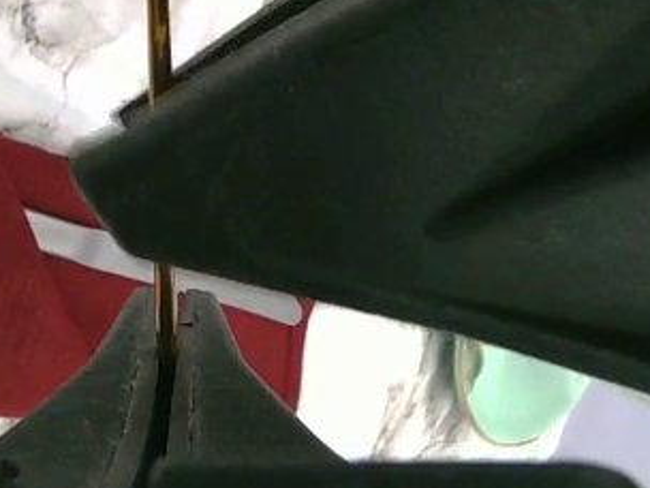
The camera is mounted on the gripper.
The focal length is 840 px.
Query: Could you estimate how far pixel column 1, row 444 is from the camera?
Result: 0.081 m.
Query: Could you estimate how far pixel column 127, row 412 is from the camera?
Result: 0.090 m.
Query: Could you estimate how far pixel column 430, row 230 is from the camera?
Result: 0.086 m.
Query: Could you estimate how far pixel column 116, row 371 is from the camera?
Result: 0.103 m.
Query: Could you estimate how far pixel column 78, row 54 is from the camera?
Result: 0.274 m.
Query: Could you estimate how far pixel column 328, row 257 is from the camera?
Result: 0.088 m.
